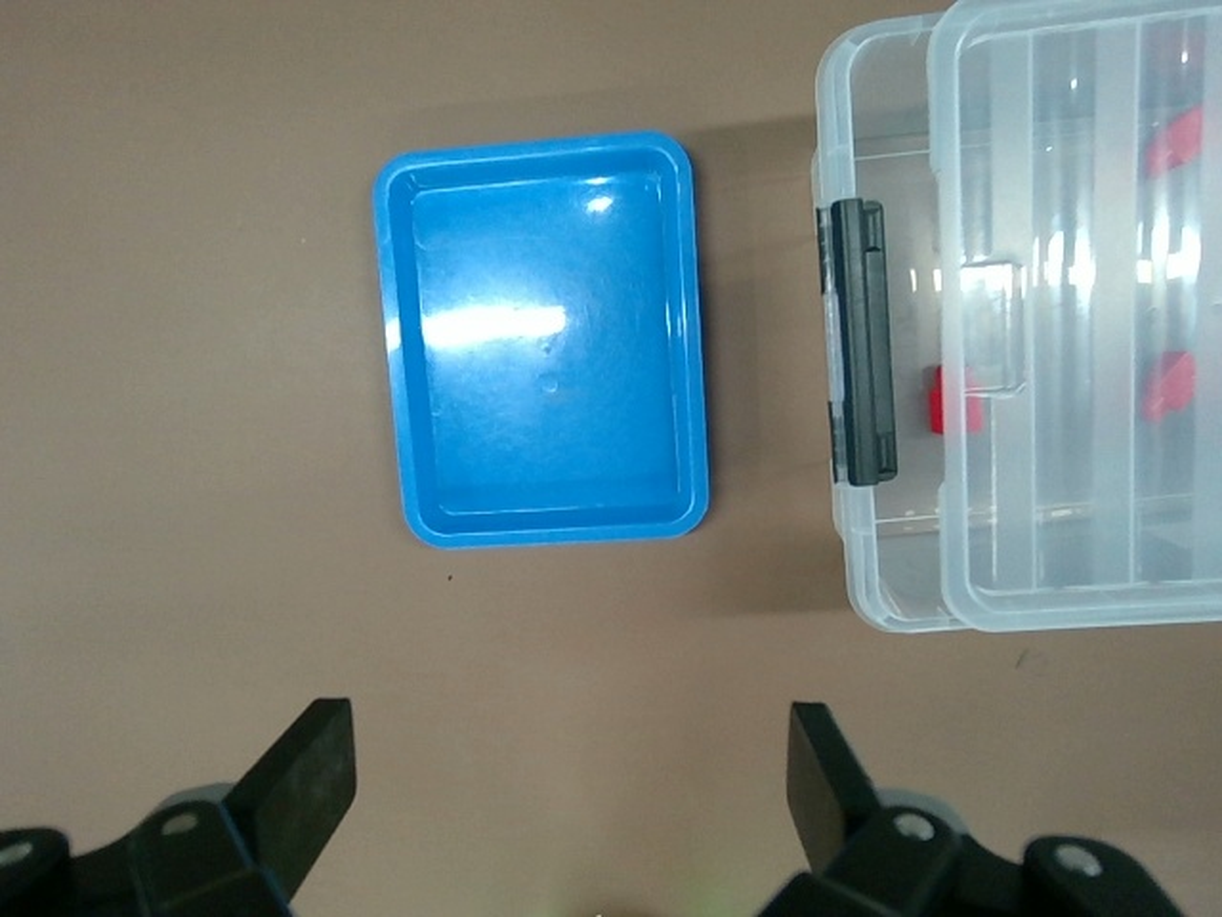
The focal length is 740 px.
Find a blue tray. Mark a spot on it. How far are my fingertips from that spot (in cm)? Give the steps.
Where the fingertips would meet: at (570, 746), depth ≈ 16.4 cm
Blue tray: at (543, 365), depth ≈ 64.8 cm
Forward = object depth - fingertip depth = 64.8 - 16.4 = 48.4 cm
Right of the fingertips ≈ -5.4 cm
Down from the fingertips ≈ -15.0 cm
Straight-line distance = √(forward² + right² + down²) = √(48.4² + (-5.4)² + (-15.0)²) = 51.0 cm
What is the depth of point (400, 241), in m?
0.626
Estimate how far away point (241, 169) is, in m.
0.639
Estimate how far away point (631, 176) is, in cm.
62.3
